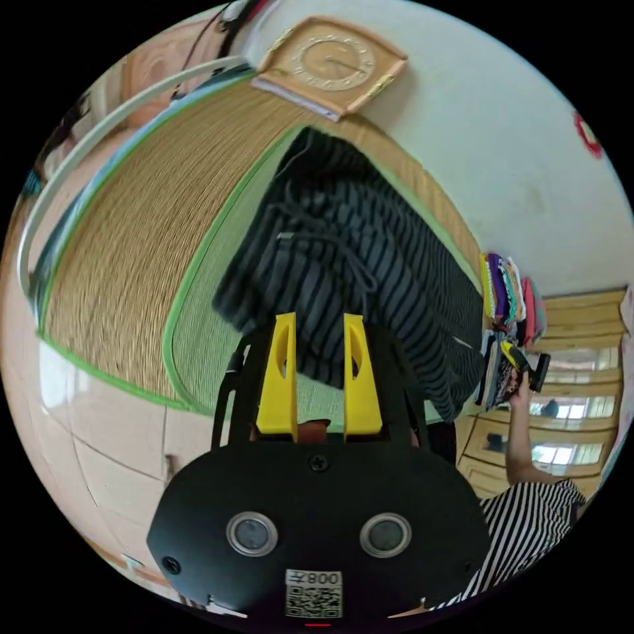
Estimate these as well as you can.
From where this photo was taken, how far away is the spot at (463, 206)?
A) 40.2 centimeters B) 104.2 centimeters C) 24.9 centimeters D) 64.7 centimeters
D) 64.7 centimeters

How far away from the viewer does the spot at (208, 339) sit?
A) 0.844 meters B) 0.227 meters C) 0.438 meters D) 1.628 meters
B) 0.227 meters

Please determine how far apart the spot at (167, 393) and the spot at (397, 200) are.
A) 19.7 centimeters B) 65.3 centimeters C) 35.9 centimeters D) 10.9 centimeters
B) 65.3 centimeters

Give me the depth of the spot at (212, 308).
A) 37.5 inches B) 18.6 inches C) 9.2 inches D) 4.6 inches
C) 9.2 inches

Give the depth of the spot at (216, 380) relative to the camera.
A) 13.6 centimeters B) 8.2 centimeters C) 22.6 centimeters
C) 22.6 centimeters

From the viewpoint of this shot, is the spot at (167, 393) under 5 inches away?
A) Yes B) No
B) No

